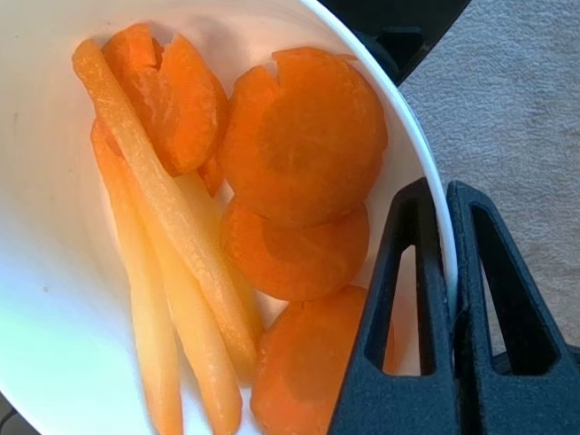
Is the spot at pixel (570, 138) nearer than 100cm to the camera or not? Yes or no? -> Yes
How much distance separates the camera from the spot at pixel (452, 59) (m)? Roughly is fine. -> Roughly 0.68m from the viewpoint.
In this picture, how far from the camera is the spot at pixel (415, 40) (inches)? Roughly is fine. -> 11in or so.
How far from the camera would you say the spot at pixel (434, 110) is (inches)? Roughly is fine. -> Estimated at 27in.
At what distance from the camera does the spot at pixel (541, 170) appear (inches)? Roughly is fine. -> The depth is 27in.
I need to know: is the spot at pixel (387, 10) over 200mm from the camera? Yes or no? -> Yes
